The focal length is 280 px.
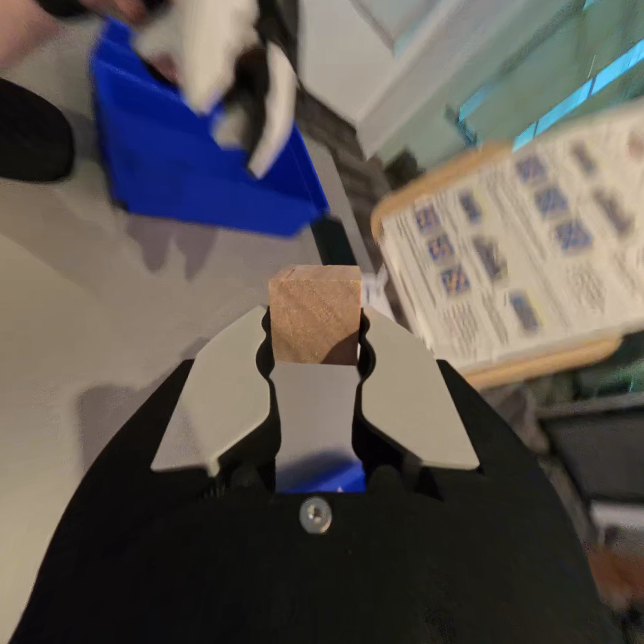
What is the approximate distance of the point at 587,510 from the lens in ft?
9.441

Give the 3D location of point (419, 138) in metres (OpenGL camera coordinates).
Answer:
(1.296, 2.418, -3.652)

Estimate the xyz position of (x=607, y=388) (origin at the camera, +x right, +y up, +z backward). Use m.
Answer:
(4.675, -1.089, -4.533)

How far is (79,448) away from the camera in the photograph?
239mm

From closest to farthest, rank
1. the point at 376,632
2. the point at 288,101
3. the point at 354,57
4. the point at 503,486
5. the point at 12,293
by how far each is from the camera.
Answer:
the point at 376,632 < the point at 503,486 < the point at 288,101 < the point at 12,293 < the point at 354,57

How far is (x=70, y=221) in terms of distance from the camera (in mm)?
302

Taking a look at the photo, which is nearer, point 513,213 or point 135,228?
point 135,228

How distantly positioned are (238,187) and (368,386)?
1.164 ft

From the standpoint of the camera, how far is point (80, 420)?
246mm

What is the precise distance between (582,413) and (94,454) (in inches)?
36.56

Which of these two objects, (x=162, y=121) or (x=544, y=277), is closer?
(x=544, y=277)

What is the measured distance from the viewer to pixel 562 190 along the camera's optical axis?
37.6 centimetres

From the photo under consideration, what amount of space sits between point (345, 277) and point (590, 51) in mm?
5542

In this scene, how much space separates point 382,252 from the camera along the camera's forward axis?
45.3 centimetres

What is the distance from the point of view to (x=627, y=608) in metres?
2.339

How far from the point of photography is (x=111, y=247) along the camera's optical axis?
31.9 cm

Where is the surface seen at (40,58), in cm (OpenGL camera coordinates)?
(-36.1, 33.8, -35.2)

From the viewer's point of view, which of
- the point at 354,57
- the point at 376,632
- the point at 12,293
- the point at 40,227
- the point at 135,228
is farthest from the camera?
the point at 354,57

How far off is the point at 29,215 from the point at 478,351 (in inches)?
21.69

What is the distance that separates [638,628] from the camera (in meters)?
2.057

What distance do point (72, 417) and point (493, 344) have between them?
0.481 meters

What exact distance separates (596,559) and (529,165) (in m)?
3.001

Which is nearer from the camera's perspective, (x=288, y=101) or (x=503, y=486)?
(x=503, y=486)
